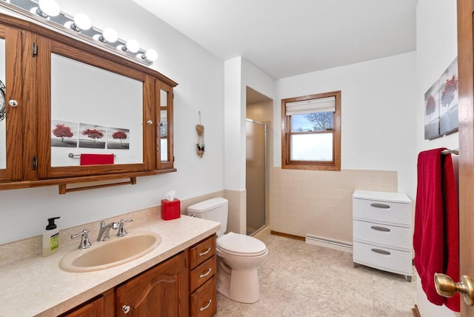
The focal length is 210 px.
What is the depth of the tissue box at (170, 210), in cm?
174.8
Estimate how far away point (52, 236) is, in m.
1.15
